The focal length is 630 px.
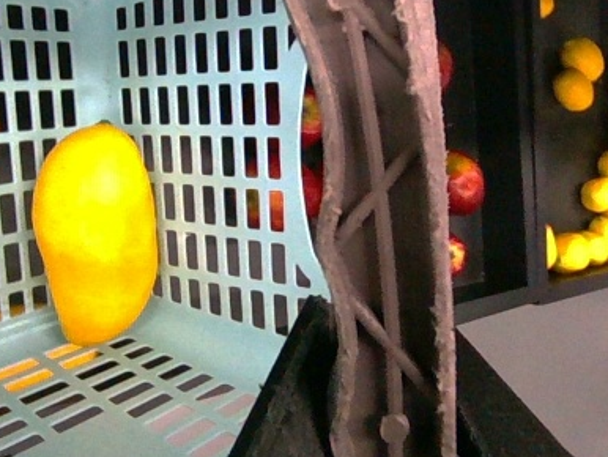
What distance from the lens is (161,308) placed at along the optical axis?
361 mm

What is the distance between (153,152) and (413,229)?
294 mm

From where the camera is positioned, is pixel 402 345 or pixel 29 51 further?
pixel 29 51

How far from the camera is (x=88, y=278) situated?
31.9cm

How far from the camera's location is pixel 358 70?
72 mm

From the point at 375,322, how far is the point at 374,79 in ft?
0.092

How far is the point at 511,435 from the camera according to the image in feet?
0.226

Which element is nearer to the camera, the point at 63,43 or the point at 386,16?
the point at 386,16

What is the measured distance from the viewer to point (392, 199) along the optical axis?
0.241 ft

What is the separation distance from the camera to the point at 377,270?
0.238 ft

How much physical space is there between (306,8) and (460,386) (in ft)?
0.159

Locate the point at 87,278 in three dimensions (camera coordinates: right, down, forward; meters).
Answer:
(-0.109, 0.025, 0.318)

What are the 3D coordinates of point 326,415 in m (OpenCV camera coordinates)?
(0.003, 0.021, 0.074)

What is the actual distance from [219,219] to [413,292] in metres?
0.256

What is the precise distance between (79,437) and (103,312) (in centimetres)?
7.0

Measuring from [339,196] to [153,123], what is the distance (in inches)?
11.27

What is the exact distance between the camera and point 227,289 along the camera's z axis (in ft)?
1.057

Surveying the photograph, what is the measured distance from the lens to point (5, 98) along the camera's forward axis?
32.5cm

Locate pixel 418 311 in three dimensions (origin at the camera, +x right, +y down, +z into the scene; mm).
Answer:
(13, 9, 72)

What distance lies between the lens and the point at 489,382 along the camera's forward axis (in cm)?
7.7
